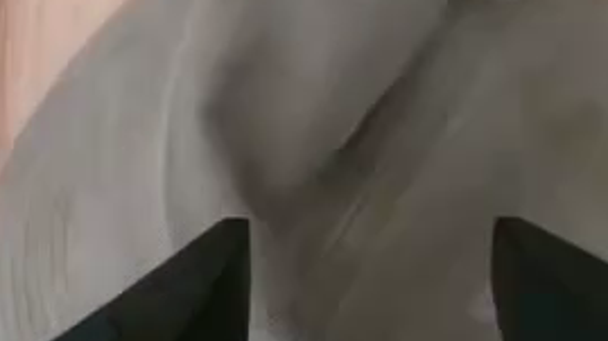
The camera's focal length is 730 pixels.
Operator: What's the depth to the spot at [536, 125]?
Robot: It's 156 millimeters away.
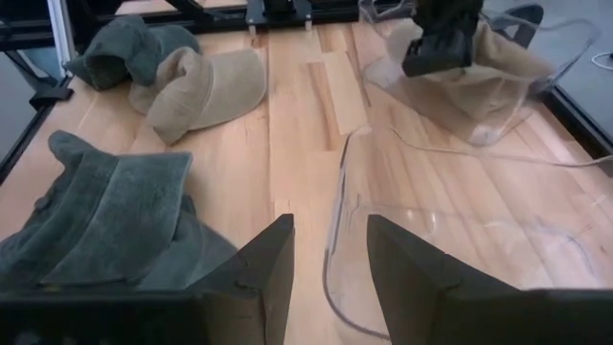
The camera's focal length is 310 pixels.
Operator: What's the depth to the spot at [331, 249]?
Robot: It's 312 millimeters away.
